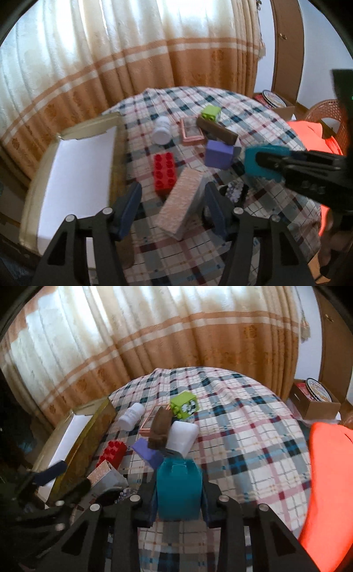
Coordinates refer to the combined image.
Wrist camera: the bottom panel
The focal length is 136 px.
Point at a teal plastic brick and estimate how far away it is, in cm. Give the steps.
Position in the image: (179, 483)
Opposite edges: (156, 489), (202, 489)
Apparent size = 202 - 156 = 46 px
Actual size ≈ 3.1 cm
Distance from the camera = focal length * actual size / apparent size = 136 * 3.1 / 46 = 9.2 cm
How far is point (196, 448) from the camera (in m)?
0.188
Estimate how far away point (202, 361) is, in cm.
53.6
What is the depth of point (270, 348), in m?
0.418
